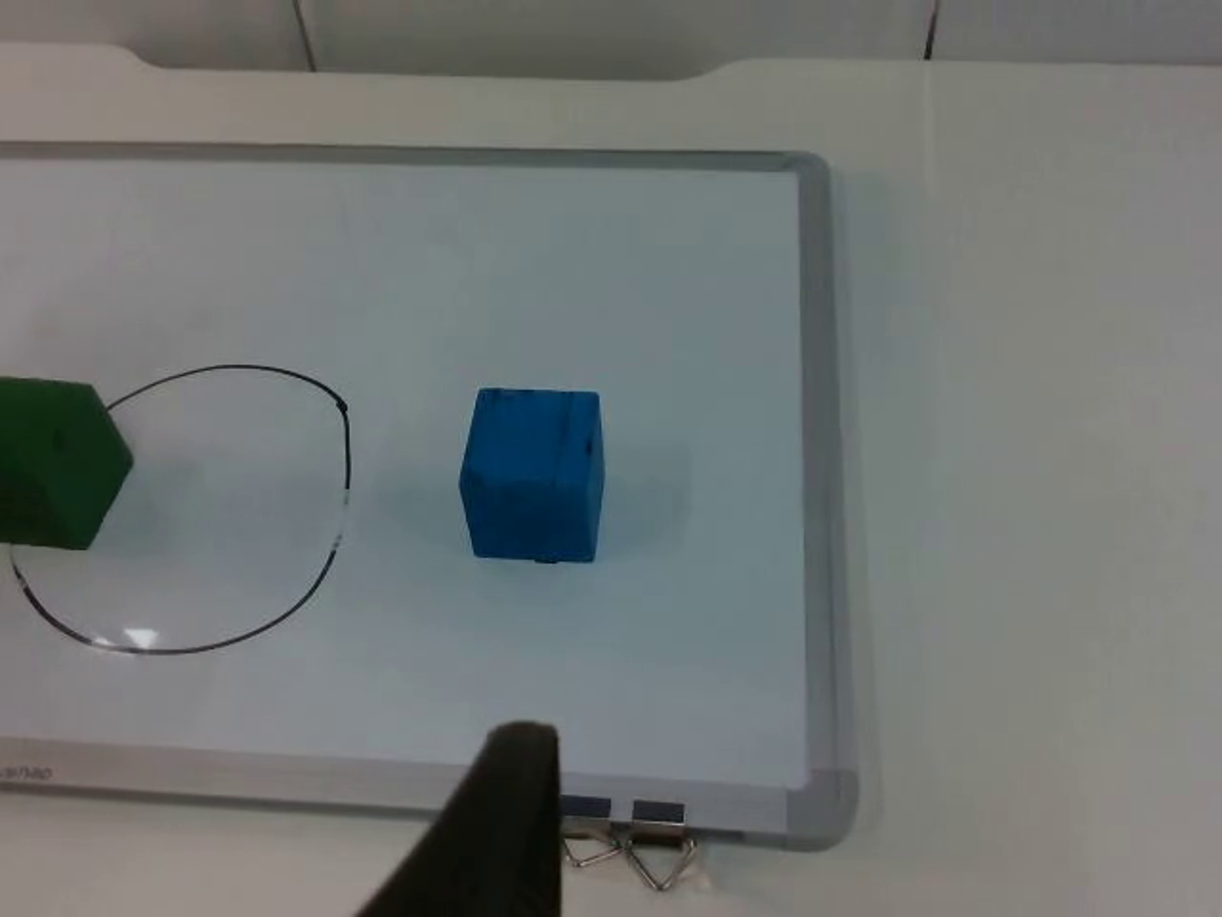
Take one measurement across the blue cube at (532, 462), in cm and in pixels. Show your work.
Real size ≈ 6.7 cm
Edges: (530, 558), (535, 390)
Size in the image = √((535 - 530)² + (558 - 390)²) = 168 px
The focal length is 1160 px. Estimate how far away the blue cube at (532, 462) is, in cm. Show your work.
Distance from the camera = focal length × real size / size in the image = 1160 × 6.7 / 168 = 46.3 cm
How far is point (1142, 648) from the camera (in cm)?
43.9
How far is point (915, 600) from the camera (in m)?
0.457
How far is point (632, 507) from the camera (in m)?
0.486
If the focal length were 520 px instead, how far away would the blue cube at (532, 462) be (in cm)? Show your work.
Distance from the camera = focal length × real size / size in the image = 520 × 6.7 / 168 = 20.7 cm
